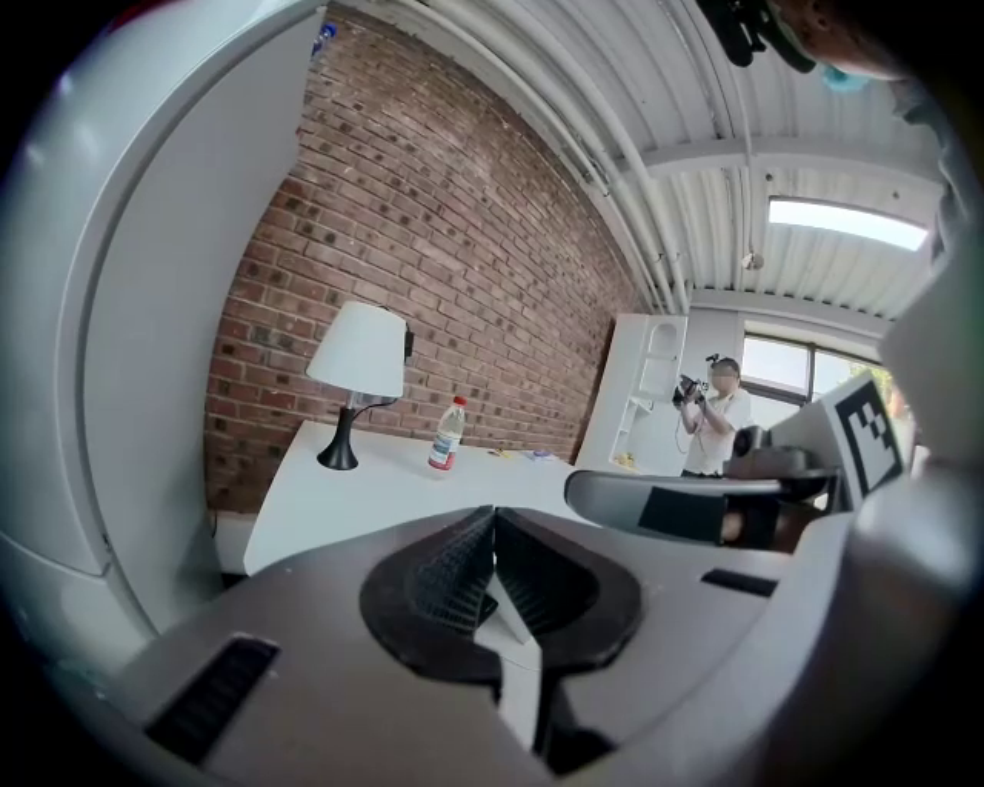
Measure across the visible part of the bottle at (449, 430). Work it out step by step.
Physical size ≈ 19.5 cm
Opposite edges: (438, 469), (460, 397)
Size in pixels = √((460 - 438)² + (469 - 397)²) = 75 px
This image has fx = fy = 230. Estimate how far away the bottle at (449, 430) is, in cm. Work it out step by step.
Depth = focal length × physical size / size in pixels = 230 × 19.5 / 75 = 59.8 cm
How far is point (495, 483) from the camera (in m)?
0.70
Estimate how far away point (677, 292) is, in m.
1.98
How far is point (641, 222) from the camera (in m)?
1.33
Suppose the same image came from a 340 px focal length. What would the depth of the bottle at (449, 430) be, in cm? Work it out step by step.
Depth = focal length × physical size / size in pixels = 340 × 19.5 / 75 = 88.4 cm
